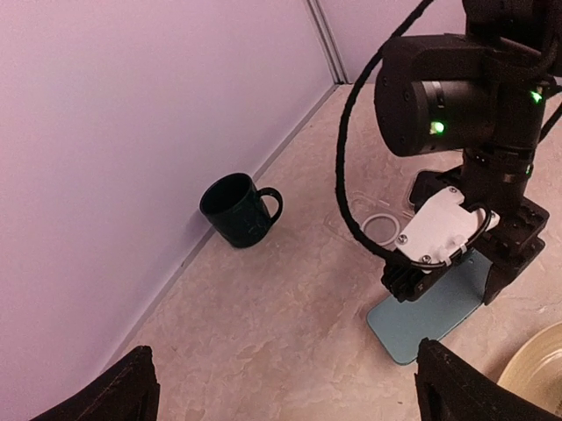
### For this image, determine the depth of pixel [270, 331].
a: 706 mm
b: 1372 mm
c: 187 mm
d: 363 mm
d: 363 mm

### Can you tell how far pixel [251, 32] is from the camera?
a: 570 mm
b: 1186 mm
a: 570 mm

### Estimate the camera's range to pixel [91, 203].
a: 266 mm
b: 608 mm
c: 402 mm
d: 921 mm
c: 402 mm

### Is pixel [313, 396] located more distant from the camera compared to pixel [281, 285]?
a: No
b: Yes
a: No

